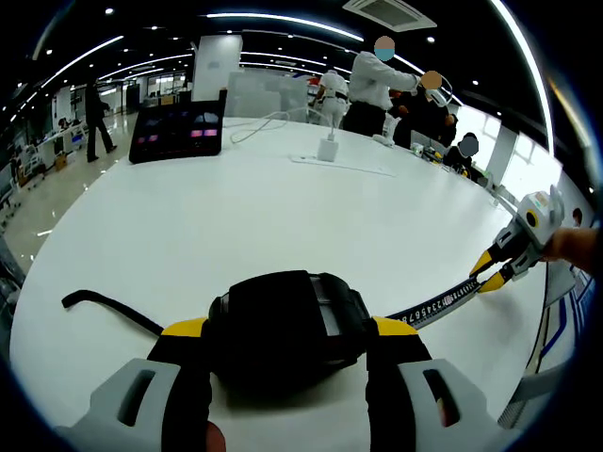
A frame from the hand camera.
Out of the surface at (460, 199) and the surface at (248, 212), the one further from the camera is the surface at (460, 199).
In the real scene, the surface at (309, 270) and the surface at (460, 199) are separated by 711 millimetres, point to point.
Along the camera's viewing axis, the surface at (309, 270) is 195 millimetres out.
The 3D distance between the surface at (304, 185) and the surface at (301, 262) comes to 180 millimetres.
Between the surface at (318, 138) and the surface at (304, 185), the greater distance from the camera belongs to the surface at (318, 138).
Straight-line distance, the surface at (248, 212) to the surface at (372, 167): 420 millimetres.
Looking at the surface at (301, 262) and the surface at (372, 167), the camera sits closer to the surface at (301, 262).
